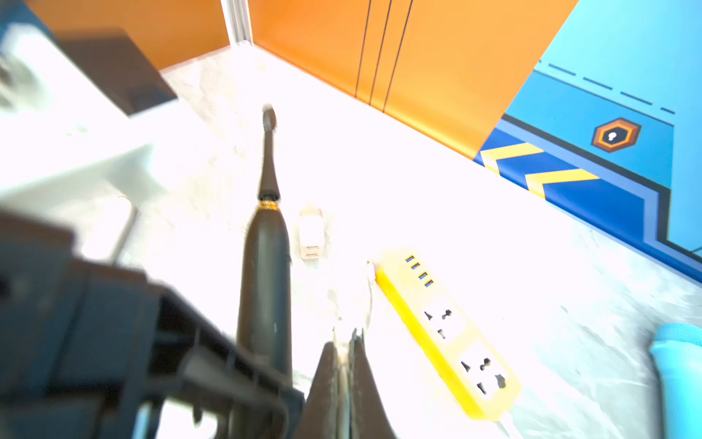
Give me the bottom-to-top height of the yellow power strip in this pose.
Around 1.2 inches.
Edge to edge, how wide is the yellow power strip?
Around 2.2 inches.
